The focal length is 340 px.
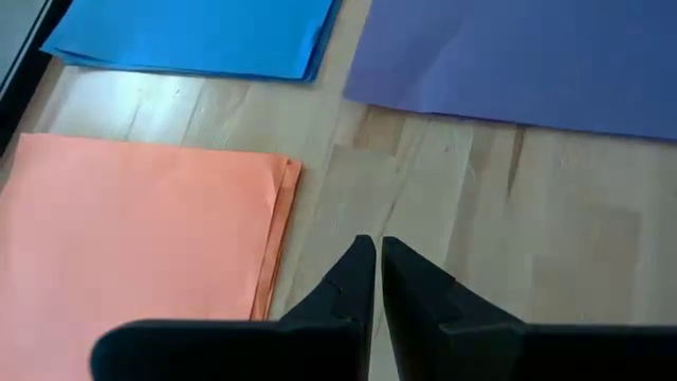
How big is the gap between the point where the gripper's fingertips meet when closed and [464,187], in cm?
12.0

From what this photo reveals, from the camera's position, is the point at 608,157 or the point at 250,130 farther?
the point at 250,130

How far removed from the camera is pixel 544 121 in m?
0.20

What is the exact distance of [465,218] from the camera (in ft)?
0.66

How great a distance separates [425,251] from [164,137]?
0.23 m

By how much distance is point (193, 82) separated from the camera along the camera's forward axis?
0.984 feet

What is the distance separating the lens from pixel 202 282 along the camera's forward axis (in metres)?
0.24

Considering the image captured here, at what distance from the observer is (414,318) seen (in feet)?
0.23

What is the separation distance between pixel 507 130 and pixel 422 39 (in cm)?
9.0

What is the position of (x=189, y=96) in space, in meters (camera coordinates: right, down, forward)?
(-0.131, -0.084, 0.296)

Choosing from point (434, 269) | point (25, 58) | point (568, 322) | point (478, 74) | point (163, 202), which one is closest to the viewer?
point (434, 269)

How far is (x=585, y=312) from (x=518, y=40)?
168 millimetres

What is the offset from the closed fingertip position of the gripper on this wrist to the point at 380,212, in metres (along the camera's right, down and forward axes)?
(0.015, -0.007, 0.109)

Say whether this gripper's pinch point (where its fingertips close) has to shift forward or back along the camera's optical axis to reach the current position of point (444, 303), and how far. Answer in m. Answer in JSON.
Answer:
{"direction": "back", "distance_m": 0.045}

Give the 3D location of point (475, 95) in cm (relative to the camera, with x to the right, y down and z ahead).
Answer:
(8.7, -6.3, 22.0)

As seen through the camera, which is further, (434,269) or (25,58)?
(25,58)

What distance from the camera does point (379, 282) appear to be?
19.4cm

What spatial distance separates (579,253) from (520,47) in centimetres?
13.3

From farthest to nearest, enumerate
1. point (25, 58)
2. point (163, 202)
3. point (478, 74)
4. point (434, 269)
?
point (25, 58)
point (163, 202)
point (478, 74)
point (434, 269)

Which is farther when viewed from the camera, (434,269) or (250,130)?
(250,130)

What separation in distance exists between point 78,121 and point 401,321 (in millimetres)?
383

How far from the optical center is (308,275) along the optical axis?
0.22 meters

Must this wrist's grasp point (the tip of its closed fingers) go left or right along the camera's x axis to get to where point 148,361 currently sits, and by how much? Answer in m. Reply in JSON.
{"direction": "left", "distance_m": 0.030}

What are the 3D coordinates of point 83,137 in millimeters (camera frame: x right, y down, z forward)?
(-245, -54, 323)

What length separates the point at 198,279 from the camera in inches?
9.55

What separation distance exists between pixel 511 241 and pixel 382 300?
0.419 ft

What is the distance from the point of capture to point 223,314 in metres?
0.23
